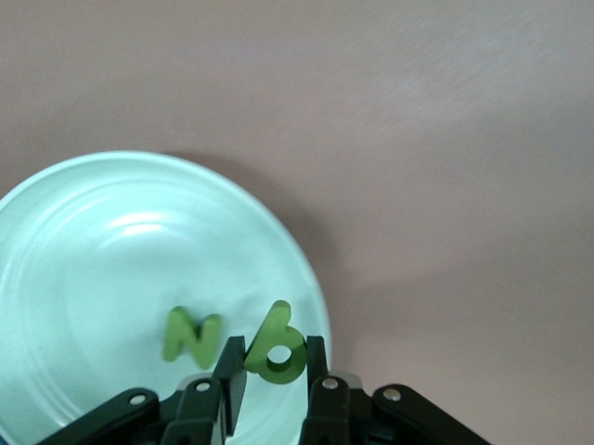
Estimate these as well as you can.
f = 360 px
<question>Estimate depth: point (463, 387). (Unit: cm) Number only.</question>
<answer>21.0</answer>
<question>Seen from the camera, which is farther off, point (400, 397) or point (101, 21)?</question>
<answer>point (101, 21)</answer>
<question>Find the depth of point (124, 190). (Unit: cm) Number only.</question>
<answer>19.4</answer>
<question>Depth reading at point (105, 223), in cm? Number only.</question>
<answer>20.1</answer>
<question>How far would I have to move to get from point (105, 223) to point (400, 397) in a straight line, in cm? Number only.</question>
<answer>17.6</answer>
